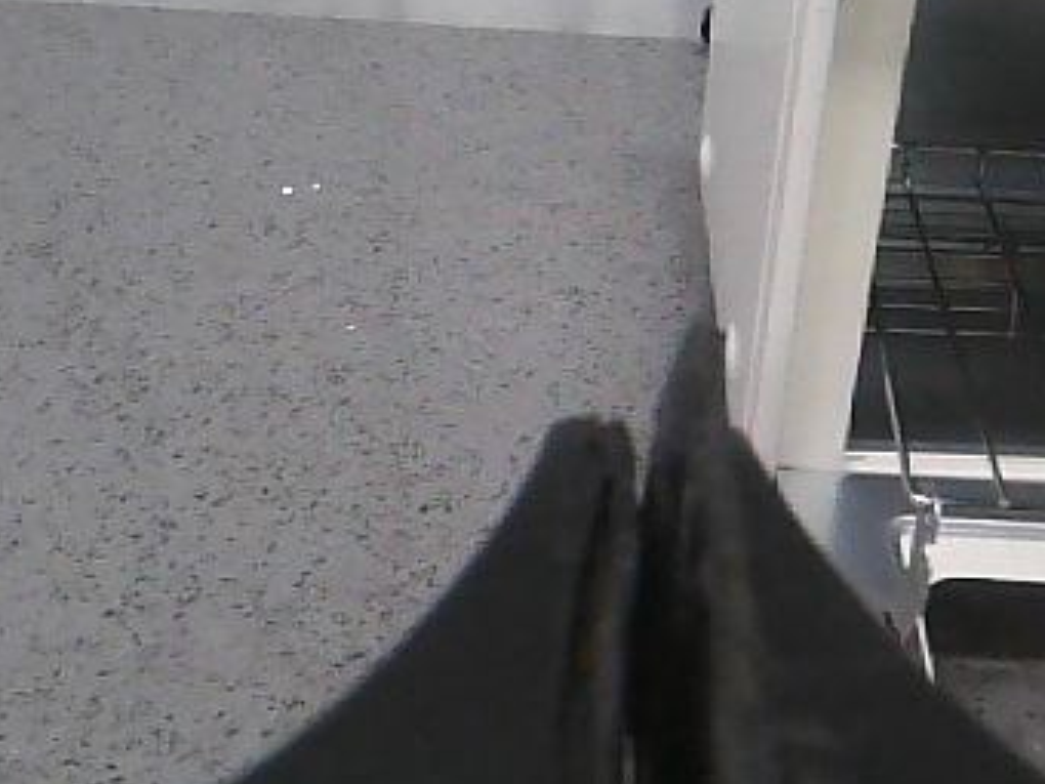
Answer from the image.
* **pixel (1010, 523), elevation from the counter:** 0.041m
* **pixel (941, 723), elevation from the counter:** 0.241m
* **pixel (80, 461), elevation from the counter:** 0.000m
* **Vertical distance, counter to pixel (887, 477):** 0.042m
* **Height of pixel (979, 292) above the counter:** 0.029m
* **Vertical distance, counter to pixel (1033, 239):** 0.035m
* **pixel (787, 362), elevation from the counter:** 0.076m
